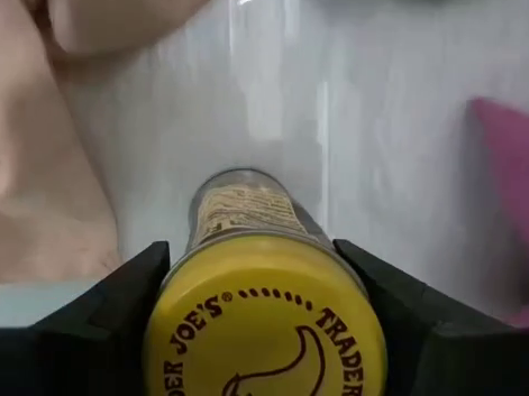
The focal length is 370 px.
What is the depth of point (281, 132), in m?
0.17
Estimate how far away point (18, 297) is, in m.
0.19
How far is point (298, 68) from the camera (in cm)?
16.6
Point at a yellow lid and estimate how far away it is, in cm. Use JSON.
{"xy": [265, 330], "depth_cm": 6.5}
